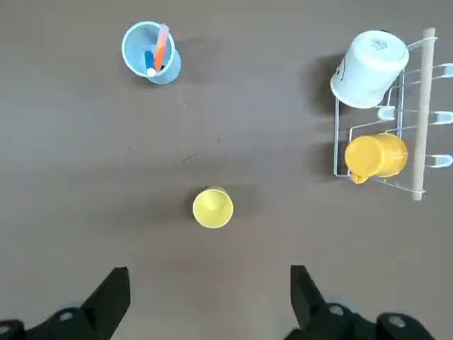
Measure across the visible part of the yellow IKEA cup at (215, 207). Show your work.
Real size ≈ 7.8 cm
Endpoints: (192, 207), (233, 207)
Apparent size = 233 − 192 = 41 px
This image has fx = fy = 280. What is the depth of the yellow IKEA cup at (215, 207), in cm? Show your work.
Distance from the camera = focal length × real size / apparent size = 280 × 7.8 / 41 = 53.3 cm
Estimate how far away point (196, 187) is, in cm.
59.6
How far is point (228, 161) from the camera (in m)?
0.585
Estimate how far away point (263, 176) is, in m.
0.589
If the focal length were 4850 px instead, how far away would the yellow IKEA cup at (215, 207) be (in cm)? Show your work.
Distance from the camera = focal length × real size / apparent size = 4850 × 7.8 / 41 = 922.7 cm
